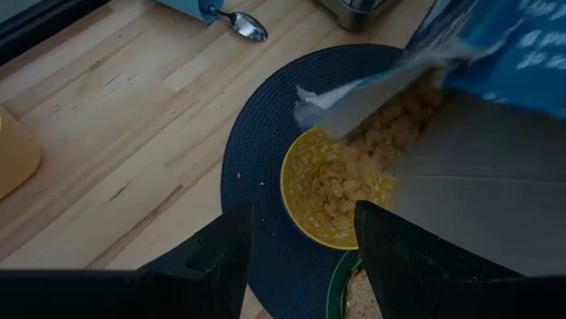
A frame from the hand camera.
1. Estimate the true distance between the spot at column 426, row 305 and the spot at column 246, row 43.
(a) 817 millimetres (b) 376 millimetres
(b)
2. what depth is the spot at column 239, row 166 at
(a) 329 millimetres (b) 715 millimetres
(a)
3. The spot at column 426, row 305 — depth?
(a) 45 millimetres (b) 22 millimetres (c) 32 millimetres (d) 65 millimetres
(d)
